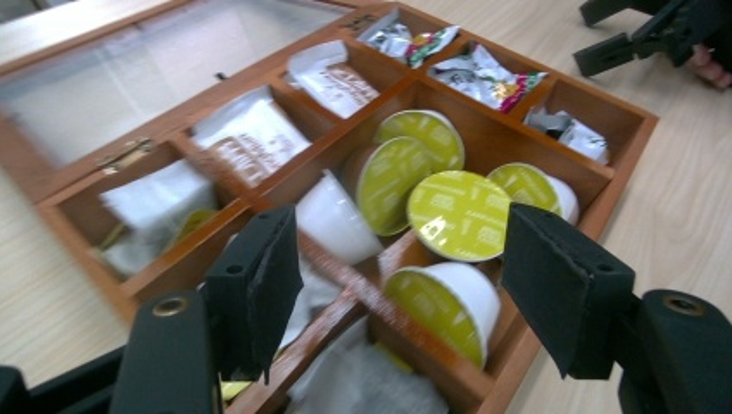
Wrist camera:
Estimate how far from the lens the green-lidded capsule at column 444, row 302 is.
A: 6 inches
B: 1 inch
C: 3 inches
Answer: A
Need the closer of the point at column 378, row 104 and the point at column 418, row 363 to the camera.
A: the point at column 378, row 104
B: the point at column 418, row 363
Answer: B
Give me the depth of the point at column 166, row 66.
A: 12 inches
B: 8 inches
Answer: A
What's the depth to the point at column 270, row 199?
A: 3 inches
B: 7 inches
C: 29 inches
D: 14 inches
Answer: B
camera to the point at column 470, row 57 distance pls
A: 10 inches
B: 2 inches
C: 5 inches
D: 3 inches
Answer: A
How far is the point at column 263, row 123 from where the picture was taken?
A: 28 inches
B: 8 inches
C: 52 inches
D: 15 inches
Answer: B
